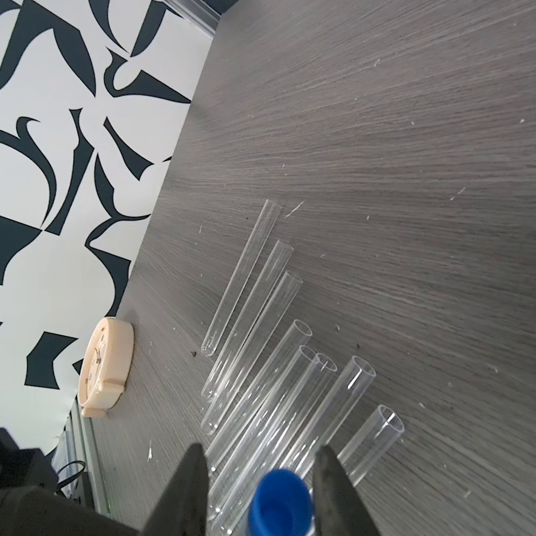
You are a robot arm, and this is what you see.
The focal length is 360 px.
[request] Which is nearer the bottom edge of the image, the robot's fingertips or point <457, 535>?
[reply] point <457, 535>
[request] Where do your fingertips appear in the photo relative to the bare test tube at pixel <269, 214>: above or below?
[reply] below
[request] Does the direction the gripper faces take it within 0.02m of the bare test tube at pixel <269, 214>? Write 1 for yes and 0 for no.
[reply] 0
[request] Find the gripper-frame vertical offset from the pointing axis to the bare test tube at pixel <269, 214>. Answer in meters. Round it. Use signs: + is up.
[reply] -0.04
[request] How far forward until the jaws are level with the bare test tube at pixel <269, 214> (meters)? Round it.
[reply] 0.27
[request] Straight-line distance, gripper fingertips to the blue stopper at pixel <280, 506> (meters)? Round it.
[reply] 0.02
